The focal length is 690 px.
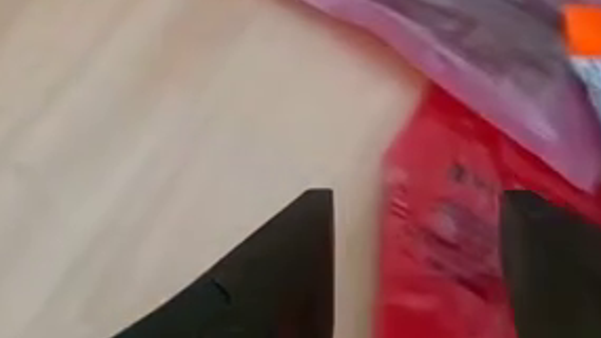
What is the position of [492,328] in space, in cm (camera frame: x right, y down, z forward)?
(4.1, 3.3, 14.5)

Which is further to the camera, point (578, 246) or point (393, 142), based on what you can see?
point (393, 142)

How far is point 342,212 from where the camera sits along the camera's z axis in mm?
157

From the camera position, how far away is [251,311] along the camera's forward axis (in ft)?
0.23

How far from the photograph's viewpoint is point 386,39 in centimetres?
15.7

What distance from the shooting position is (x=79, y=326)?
0.16 metres

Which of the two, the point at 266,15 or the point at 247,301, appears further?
the point at 266,15

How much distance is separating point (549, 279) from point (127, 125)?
107 mm

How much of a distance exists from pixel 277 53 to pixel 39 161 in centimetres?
6.0

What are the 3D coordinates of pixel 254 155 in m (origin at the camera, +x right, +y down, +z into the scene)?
(-0.010, -0.003, 0.159)

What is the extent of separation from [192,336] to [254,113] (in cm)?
10.1

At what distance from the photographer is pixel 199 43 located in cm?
16.3

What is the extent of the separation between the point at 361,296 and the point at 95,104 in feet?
0.25

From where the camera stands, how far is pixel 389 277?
0.15 meters

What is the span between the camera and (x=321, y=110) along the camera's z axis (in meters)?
0.16

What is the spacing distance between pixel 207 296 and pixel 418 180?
90mm

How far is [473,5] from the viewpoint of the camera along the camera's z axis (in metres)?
0.16

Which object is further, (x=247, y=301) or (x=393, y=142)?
(x=393, y=142)

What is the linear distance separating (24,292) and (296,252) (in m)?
0.09

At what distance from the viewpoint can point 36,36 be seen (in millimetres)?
165

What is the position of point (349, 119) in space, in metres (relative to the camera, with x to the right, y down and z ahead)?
(0.012, -0.012, 0.159)
